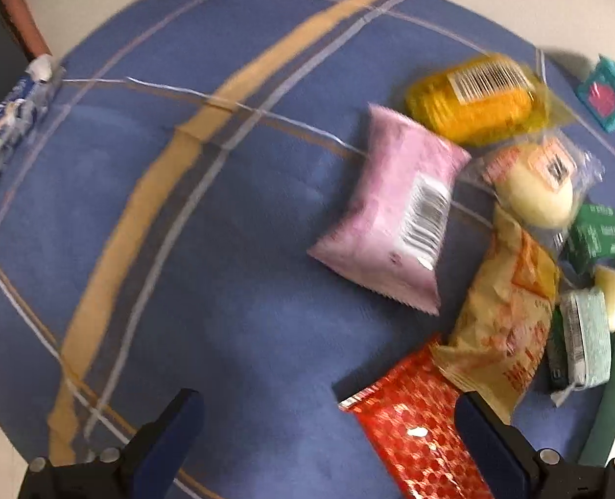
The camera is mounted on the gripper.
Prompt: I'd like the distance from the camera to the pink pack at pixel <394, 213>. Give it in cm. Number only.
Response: 12.9

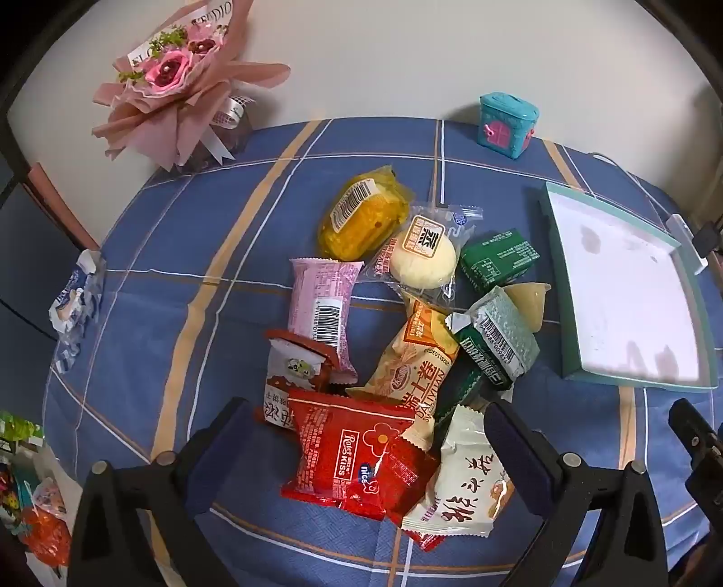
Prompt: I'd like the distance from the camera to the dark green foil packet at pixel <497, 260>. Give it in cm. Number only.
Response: 21.5

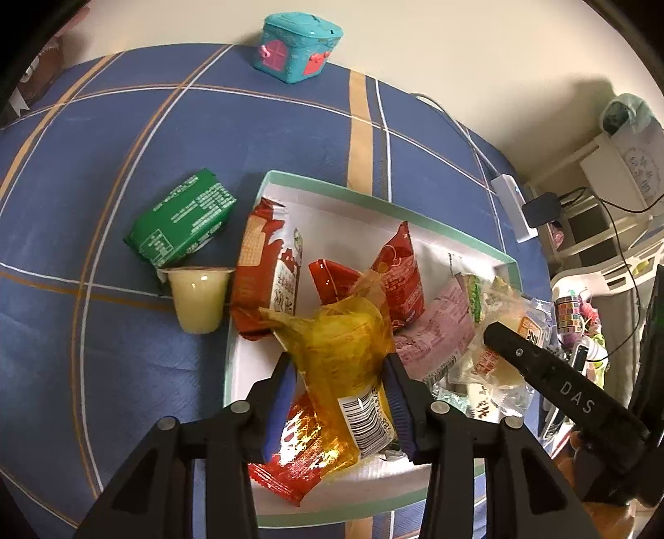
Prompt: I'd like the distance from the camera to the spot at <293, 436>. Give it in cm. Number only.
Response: 13.5

